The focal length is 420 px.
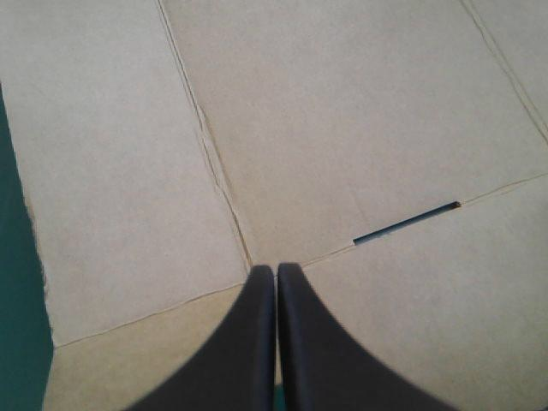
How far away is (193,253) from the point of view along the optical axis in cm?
24.0

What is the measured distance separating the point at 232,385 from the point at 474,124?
0.236 metres

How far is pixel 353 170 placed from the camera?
25.0cm

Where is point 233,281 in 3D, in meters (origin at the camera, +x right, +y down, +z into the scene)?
(-0.020, 0.053, 0.232)

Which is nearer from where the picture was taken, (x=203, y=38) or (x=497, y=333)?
(x=497, y=333)

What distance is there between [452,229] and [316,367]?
18.5cm

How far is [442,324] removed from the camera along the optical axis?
21.3 centimetres

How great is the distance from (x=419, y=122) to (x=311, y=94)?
69 mm

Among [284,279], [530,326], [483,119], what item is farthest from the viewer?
[483,119]

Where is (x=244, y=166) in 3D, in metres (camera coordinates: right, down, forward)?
(-0.016, -0.011, 0.258)

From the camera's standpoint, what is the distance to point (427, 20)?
0.285 meters

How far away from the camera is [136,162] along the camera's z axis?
0.266m

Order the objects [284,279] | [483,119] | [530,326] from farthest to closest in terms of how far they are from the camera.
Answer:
1. [483,119]
2. [530,326]
3. [284,279]

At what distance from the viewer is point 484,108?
0.256m

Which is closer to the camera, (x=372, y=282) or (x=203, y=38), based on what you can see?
(x=372, y=282)

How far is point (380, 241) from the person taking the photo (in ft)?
0.761

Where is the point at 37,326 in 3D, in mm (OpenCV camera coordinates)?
(-127, 78, 233)

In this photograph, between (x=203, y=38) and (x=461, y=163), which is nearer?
(x=461, y=163)

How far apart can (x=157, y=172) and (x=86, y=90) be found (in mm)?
84

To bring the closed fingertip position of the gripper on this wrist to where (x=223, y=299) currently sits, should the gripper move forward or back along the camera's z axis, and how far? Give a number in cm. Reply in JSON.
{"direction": "forward", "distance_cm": 10.9}

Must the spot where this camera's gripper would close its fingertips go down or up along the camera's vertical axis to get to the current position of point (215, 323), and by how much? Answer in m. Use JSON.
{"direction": "down", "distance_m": 0.042}

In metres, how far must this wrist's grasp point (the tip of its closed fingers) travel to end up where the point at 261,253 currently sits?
0.116

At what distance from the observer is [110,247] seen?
247 mm

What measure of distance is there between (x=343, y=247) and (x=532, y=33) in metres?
0.187

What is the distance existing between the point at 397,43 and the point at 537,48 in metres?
0.085

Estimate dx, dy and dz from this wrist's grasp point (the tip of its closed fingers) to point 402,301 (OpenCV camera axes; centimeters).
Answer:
(6.6, 2.9, 9.9)

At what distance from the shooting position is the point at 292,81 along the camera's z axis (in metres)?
0.278
